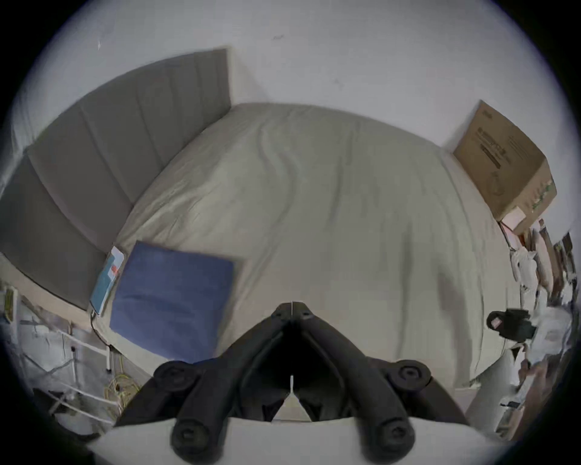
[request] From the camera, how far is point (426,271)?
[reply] 29 centimeters
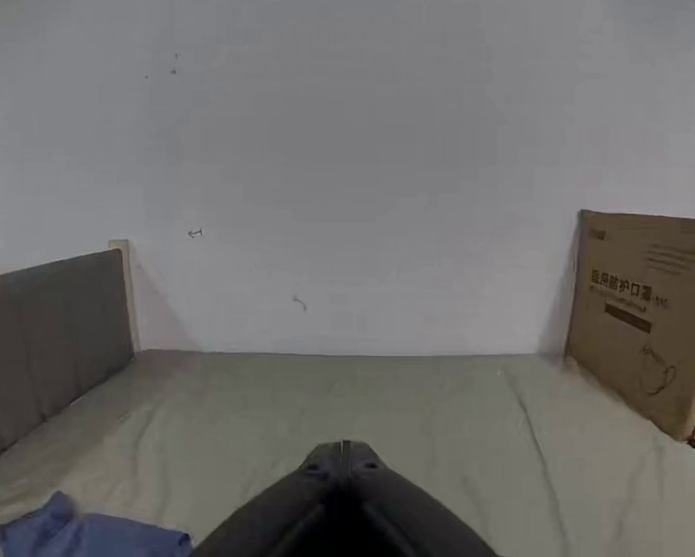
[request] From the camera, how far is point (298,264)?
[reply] 109 centimeters
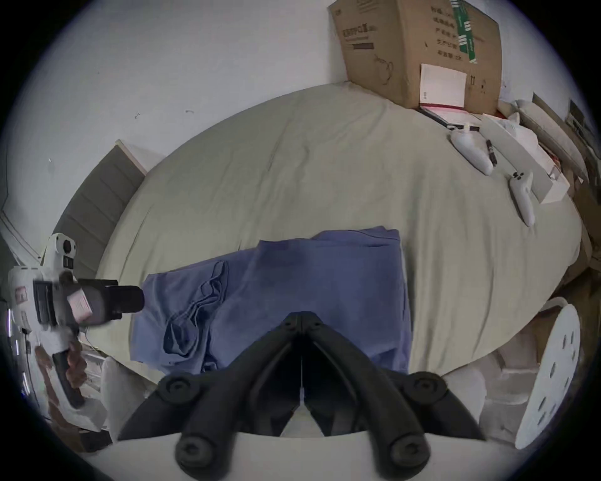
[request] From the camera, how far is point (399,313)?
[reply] 14 centimeters
